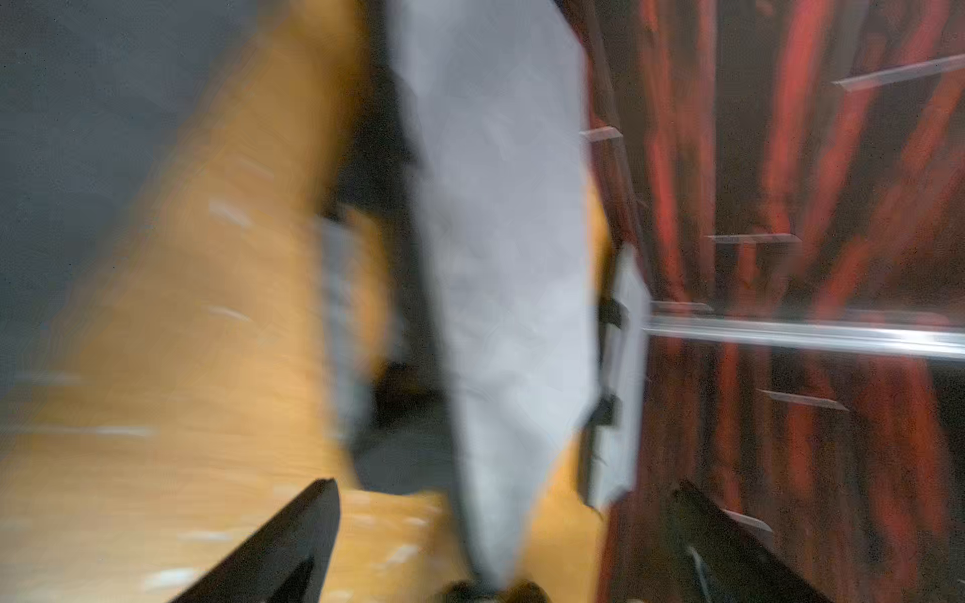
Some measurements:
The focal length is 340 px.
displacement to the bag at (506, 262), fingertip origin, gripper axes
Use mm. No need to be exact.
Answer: right by 14 millimeters, up by 3 millimeters and forward by 161 millimeters
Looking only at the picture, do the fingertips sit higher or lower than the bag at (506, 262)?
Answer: lower
